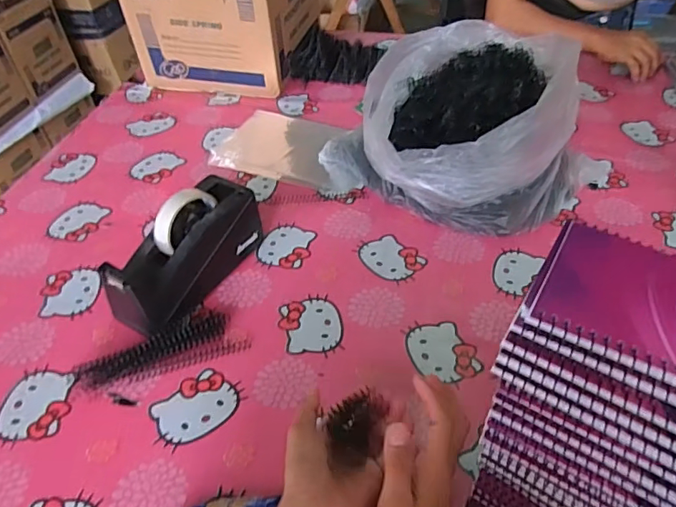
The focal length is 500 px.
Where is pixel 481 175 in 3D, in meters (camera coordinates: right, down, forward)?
(0.184, -0.100, 0.628)

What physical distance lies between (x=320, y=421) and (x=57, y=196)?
615 millimetres

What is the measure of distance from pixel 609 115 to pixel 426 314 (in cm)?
60.7

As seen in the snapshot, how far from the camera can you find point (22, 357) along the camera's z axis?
59.8 centimetres

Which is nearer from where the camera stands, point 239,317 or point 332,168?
point 239,317

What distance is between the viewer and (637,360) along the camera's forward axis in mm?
221

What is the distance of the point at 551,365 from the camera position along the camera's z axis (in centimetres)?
24.9

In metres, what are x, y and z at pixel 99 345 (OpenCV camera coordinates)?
(-0.279, 0.107, 0.603)

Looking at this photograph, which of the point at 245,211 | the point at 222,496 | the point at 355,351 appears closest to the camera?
the point at 222,496

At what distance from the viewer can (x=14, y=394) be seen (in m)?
0.56

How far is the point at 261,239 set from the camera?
0.71 m

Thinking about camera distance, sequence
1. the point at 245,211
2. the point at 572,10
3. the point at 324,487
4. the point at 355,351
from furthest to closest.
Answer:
the point at 572,10
the point at 245,211
the point at 355,351
the point at 324,487

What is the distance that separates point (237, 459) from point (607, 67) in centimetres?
104.7

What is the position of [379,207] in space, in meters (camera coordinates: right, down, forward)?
(0.063, -0.068, 0.741)

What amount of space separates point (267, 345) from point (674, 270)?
430 millimetres

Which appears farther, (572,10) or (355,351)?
(572,10)

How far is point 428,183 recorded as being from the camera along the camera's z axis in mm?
670

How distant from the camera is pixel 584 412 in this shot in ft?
0.83

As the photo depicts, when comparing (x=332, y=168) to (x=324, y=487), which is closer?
(x=324, y=487)

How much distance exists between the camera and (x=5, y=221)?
77.9 cm

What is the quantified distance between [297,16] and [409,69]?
36.5cm

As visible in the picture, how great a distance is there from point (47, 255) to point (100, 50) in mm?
2040

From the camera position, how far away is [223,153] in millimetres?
924
